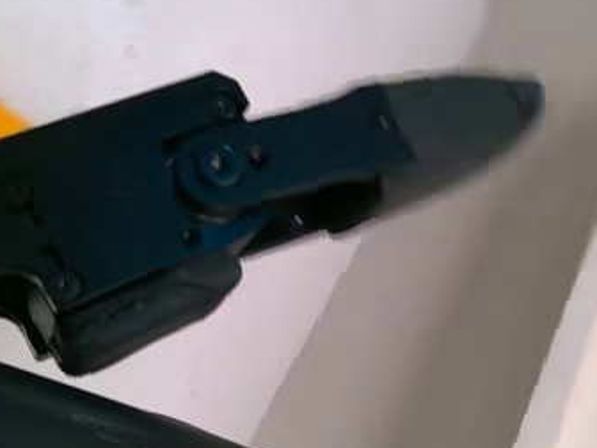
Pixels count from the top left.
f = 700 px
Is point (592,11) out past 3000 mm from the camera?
Nope.
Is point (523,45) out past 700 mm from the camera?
Yep.
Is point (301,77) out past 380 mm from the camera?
Yep.
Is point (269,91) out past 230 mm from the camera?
Yep.
